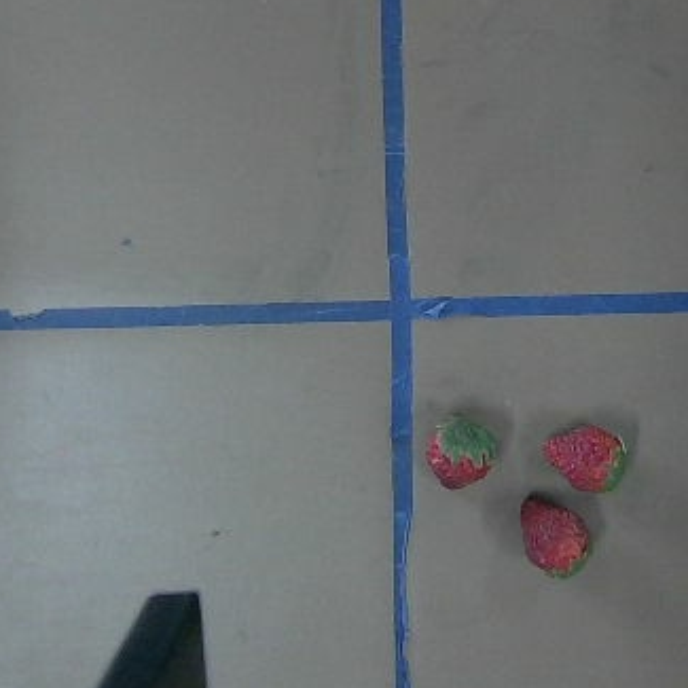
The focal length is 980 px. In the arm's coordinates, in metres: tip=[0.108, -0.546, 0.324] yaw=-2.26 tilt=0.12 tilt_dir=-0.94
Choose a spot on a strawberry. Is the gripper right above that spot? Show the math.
Strawberry: at (585, 454)
Where the gripper would land: (436, 380)
Error right in the picture ≈ 0.069 m
Error up in the picture ≈ -0.033 m
Picture right, in the arm's axes = (cos(yaw), sin(yaw)) = (cos(-2.26), sin(-2.26)) = (-0.636, -0.772)
Picture up, in the arm's axes = (-sin(yaw), cos(yaw)) = (0.772, -0.636)
Move = error right × picture right + error up × picture up = 0.069 × (-0.636, -0.772) + (-0.033) × (0.772, -0.636) = (-0.069, -0.032) m
New position = tip + move = (0.108, -0.546) + (-0.069, -0.032) = (0.039, -0.578) m
Length of the move = √((-0.069)² + (-0.032)²) = 0.076 m
Lined up (within 0.02 m)? 0.076 ≥ 0.02, so no
